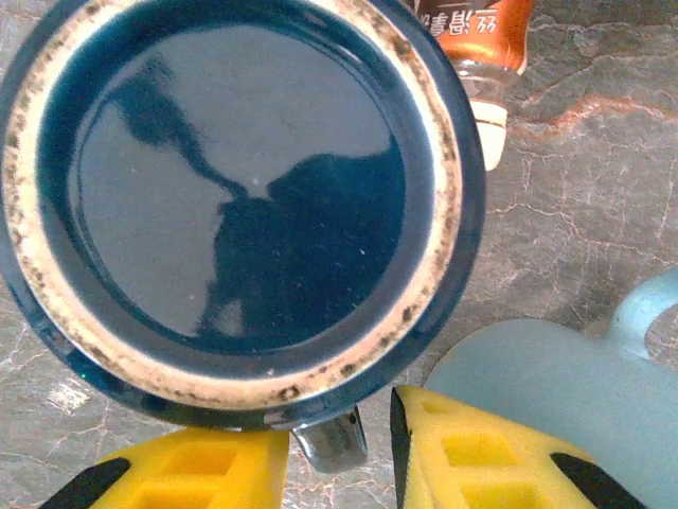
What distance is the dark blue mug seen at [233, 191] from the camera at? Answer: approx. 6.4 centimeters
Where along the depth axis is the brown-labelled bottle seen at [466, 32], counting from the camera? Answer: approx. 11.5 centimeters
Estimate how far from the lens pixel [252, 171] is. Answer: approx. 6.4 centimeters
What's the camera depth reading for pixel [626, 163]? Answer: approx. 15.6 centimeters
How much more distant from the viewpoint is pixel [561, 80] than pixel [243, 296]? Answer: approx. 8.8 centimeters
